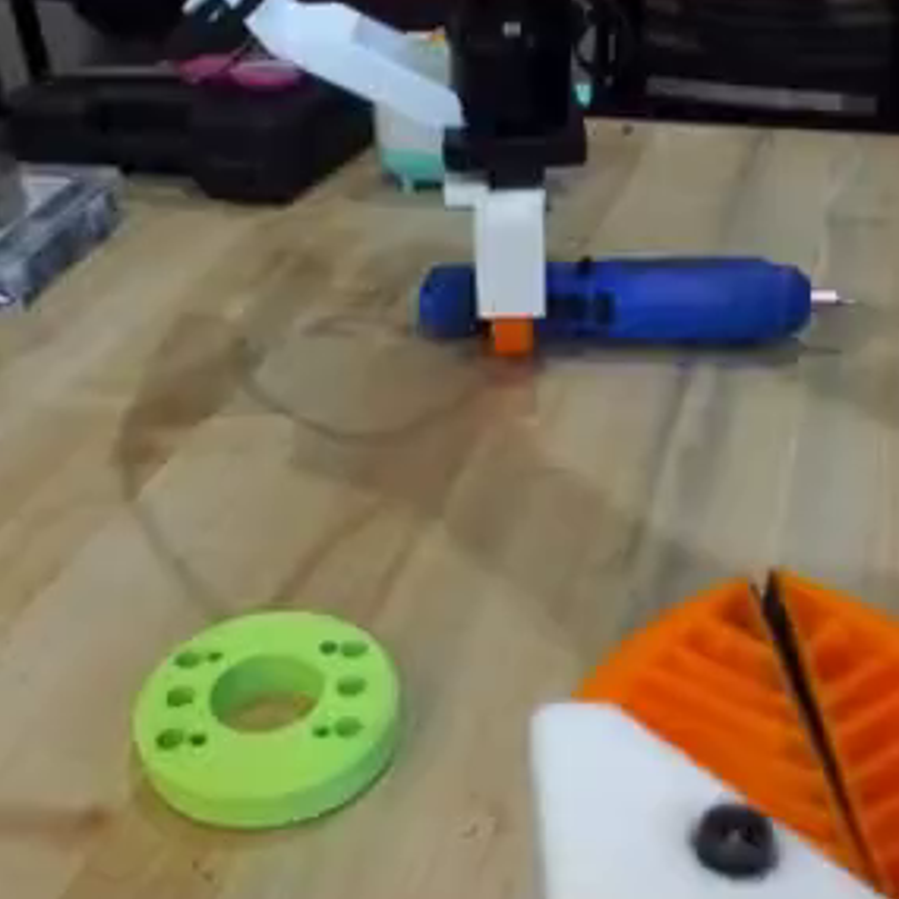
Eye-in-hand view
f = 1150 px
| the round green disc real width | 9 cm |
